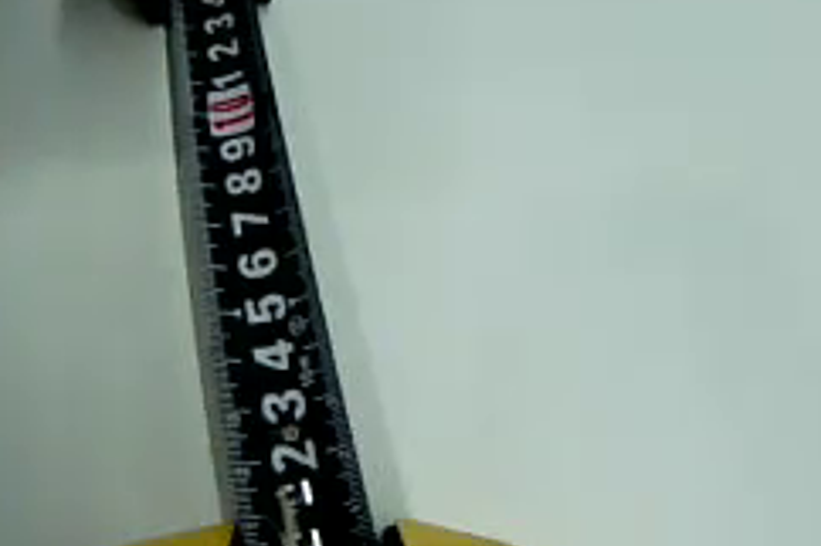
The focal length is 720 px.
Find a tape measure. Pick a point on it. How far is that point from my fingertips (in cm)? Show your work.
Where the fingertips would meet: pixel (342, 519), depth ≈ 12.5 cm
Tape measure: pixel (283, 435), depth ≈ 12.4 cm
Ahead = object depth - fingertip depth = 12.4 - 12.5 = -0.1 cm
Right of the fingertips ≈ -1.1 cm
Down from the fingertips ≈ -1.8 cm
Straight-line distance = sqrt(ahead^2 + right^2 + down^2) = sqrt((-0.1)^2 + (-1.1)^2 + (-1.8)^2) = 2.1 cm
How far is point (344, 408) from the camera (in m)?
0.127
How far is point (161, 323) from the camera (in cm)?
15.3
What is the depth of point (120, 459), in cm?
13.8
